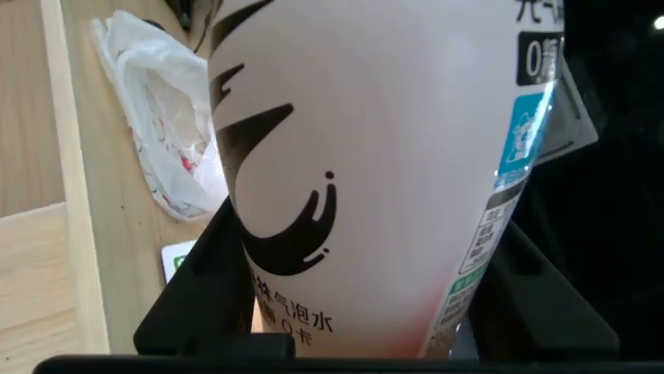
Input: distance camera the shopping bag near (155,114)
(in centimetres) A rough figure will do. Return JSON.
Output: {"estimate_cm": 50}
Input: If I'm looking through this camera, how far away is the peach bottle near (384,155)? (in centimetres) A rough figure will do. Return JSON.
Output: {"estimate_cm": 5}
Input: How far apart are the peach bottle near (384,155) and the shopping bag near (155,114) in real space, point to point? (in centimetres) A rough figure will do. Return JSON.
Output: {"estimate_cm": 53}
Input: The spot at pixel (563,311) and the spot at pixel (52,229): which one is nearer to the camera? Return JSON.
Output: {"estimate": "spot at pixel (563,311)"}
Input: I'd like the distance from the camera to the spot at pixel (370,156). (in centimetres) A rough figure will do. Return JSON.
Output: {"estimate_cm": 6}
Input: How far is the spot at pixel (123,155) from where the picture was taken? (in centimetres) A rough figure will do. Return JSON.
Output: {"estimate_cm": 38}
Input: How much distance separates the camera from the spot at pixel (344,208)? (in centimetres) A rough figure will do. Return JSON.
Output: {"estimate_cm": 6}
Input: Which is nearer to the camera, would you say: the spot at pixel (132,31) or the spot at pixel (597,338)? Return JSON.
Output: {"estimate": "spot at pixel (597,338)"}
